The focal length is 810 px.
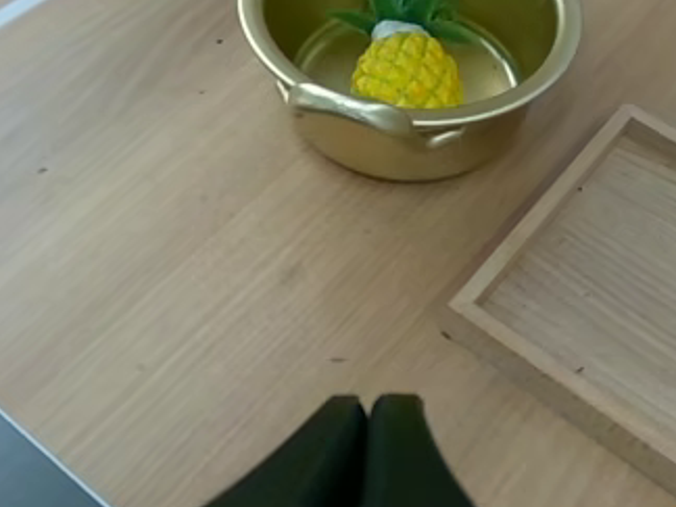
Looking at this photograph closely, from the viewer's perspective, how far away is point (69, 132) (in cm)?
43.4

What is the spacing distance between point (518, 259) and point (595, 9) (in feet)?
0.671

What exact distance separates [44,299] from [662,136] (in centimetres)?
30.5

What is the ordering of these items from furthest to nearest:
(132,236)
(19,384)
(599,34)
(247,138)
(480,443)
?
(599,34), (247,138), (132,236), (19,384), (480,443)

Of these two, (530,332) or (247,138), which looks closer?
(530,332)

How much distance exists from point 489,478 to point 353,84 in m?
0.195

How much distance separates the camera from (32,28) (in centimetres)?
47.7

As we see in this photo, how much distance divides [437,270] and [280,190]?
8.9cm

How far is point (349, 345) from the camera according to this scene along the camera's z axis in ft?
1.194

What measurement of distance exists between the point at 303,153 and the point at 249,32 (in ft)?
0.240

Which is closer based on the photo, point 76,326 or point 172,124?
point 76,326

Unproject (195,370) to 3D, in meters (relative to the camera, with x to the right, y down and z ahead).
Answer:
(-0.059, 0.049, 0.360)

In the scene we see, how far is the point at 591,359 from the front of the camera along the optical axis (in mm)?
346

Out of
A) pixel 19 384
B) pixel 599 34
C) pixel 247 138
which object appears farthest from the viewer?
pixel 599 34

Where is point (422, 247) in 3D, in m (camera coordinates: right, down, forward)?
(0.041, -0.003, 0.390)

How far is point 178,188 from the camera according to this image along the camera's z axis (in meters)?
0.412

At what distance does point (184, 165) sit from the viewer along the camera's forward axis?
1.381ft

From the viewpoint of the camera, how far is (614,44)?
0.465 meters

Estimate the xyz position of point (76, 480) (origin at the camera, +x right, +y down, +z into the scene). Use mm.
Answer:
(-100, 88, 337)

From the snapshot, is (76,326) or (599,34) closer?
(76,326)

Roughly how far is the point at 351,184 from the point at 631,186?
14.3 cm

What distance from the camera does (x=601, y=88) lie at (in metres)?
0.446

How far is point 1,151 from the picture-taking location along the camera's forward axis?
428mm
